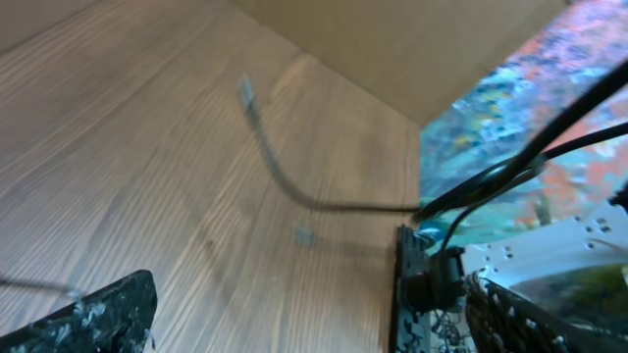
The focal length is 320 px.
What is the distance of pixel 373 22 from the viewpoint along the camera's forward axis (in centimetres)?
78.6

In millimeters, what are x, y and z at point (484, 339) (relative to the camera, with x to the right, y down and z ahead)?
(46, 44, 86)

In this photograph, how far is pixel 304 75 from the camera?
81.6 centimetres

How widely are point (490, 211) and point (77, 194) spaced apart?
1251 millimetres

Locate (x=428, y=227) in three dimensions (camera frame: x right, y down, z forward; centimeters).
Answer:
(47.9, 21.6, 134.7)

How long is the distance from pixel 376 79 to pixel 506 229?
32.90 inches

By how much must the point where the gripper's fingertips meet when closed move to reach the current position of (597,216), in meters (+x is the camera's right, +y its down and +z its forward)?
(0.315, 0.010, 0.256)

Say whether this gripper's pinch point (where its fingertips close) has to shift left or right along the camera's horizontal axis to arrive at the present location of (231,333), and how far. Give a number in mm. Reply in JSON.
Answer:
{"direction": "left", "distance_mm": 113}

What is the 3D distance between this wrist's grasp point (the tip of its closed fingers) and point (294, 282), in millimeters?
442

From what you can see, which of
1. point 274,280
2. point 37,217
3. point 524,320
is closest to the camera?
point 524,320

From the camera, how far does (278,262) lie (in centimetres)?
51.9

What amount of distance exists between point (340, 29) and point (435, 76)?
28.2 centimetres

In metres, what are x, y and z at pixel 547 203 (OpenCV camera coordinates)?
(0.810, 0.092, 1.103)

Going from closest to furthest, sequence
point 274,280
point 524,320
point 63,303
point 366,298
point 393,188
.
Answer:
point 524,320
point 63,303
point 274,280
point 366,298
point 393,188

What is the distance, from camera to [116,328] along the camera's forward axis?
78 millimetres

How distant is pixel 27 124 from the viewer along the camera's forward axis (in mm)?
445

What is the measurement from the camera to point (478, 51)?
0.781m

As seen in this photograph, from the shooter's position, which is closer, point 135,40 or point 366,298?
point 366,298

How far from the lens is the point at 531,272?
15.02 inches

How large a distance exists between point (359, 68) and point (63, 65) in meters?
0.657

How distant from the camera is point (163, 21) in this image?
2.219ft

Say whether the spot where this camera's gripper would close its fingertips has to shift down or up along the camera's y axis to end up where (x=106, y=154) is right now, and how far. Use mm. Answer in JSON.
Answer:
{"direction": "up", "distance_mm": 68}

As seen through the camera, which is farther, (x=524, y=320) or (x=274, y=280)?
(x=274, y=280)

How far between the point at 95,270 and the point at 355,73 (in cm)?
75.1

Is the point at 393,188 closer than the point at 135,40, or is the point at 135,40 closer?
the point at 135,40

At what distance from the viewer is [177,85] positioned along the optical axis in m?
0.605

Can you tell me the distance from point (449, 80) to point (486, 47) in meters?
0.114
